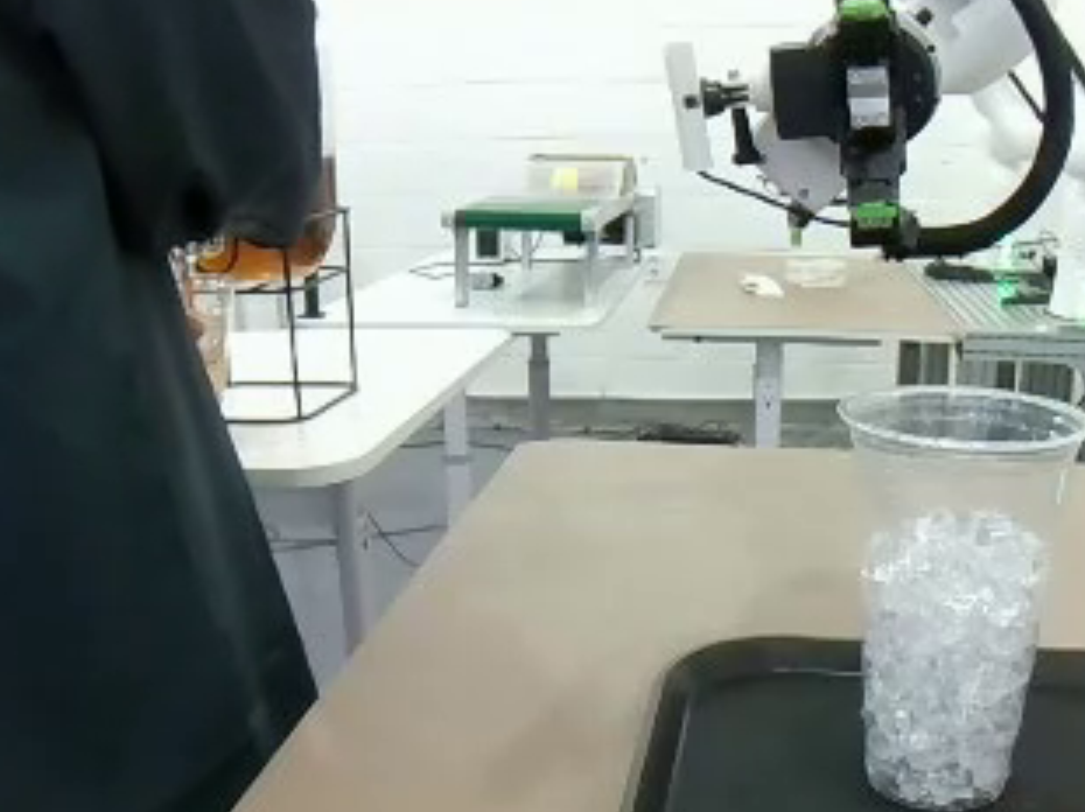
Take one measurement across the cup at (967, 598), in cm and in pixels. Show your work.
Real size: about 16.0 cm
Edge pixels: (967, 390), (967, 810)
Size in pixels = 810 - 390 = 420 px
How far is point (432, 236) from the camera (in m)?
3.837
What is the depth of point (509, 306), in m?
2.388
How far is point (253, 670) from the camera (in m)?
0.558
